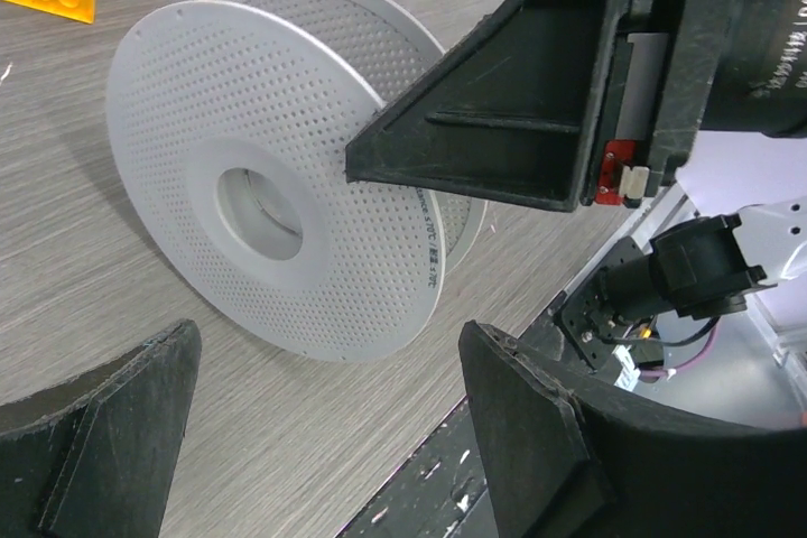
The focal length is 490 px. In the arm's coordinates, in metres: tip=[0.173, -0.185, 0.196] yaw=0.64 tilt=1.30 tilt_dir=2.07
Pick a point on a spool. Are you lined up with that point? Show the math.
Spool: at (252, 83)
Where the gripper would land if lowered vertically: (201, 402)
Gap right in the image: about -0.029 m (as if seen from straight overhead; perspective puts the point's pixel right of the landing spot)
Gap up in the image: about 0.096 m
Image right, in the arm's axes = (cos(yaw), sin(yaw)) = (cos(0.64), sin(0.64)) = (0.802, 0.597)
Image up, in the arm's axes = (-sin(yaw), cos(yaw)) = (-0.597, 0.802)
Move = gap right * image right + gap up * image up = -0.029 * (0.802, 0.597) + 0.096 * (-0.597, 0.802) = (-0.081, 0.060) m
Target = tip + move = (0.173, -0.185) + (-0.081, 0.060) = (0.092, -0.125) m
Length of the move = sqrt((-0.081)^2 + 0.060^2) = 0.101 m
Lined up (within 0.02 m)? 0.101 >= 0.02, so no
